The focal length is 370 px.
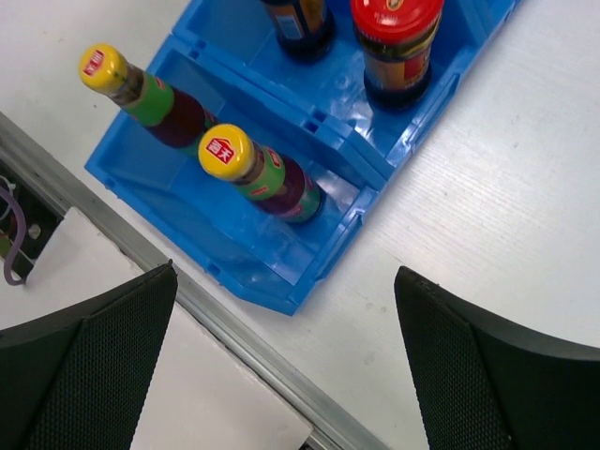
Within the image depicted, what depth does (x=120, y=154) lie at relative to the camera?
14.10 inches

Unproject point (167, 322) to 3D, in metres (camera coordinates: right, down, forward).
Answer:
(-0.051, 0.036, 0.141)

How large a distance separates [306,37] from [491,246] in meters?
0.278

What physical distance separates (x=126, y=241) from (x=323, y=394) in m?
0.301

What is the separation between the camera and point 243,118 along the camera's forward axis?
1.422ft

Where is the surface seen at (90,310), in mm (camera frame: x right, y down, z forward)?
(-54, 21, 94)

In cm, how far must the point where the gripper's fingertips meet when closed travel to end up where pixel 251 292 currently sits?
15.9

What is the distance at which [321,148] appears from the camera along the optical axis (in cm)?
31.9

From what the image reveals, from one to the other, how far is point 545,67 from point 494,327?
0.381m

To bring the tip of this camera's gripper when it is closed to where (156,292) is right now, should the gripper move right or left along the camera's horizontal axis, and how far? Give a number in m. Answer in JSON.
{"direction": "left", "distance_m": 0.044}

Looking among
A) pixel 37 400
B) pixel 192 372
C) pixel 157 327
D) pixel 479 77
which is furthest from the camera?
pixel 192 372

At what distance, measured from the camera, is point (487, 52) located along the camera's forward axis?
371 millimetres

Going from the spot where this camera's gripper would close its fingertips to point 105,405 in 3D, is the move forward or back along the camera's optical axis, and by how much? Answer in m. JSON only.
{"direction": "back", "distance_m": 0.054}

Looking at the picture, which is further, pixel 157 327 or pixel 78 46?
pixel 78 46

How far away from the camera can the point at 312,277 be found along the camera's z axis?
339mm

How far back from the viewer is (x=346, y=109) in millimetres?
402

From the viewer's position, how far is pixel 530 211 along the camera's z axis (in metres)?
0.346

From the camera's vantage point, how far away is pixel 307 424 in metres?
0.377

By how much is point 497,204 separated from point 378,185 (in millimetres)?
127

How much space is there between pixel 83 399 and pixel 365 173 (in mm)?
264

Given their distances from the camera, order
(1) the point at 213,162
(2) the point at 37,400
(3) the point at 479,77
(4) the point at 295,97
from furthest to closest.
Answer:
(3) the point at 479,77, (4) the point at 295,97, (1) the point at 213,162, (2) the point at 37,400

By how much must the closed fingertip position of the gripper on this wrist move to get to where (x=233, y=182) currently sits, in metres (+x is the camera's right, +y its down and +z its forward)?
(-0.037, -0.048, 0.090)

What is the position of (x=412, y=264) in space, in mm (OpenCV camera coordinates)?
(113, 34, 369)

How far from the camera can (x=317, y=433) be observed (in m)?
0.377

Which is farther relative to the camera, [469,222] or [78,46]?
[78,46]

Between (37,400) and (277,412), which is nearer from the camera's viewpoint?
(37,400)

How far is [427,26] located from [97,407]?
0.286m
